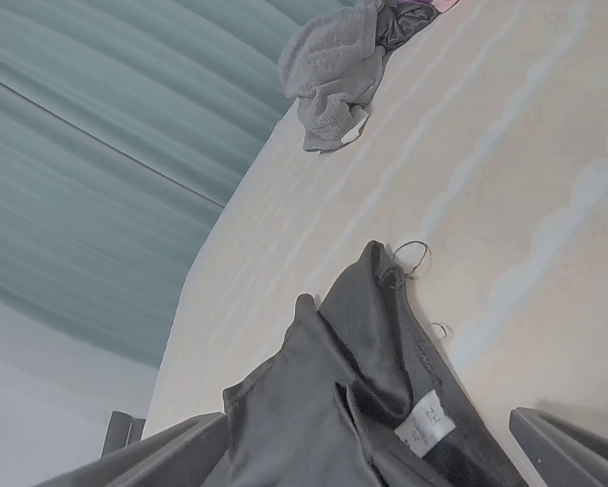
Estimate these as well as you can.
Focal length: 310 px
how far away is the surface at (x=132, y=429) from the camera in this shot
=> 77.3 inches from the camera.
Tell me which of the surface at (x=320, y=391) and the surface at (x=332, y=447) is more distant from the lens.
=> The surface at (x=320, y=391) sits farther back.
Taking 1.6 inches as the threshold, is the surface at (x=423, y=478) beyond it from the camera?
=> yes
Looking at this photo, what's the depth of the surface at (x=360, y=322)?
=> 6.4 inches.
